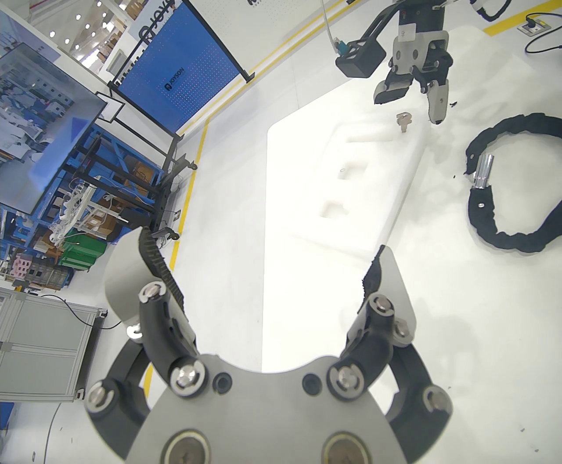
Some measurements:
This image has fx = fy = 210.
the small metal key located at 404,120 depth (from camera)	0.380 m
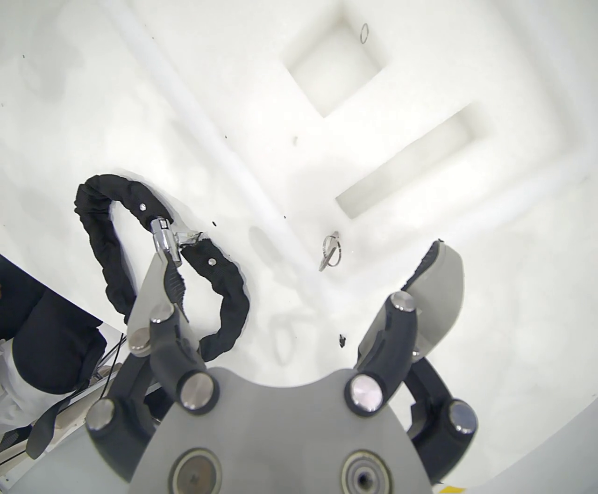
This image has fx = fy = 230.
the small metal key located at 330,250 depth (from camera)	0.205 m
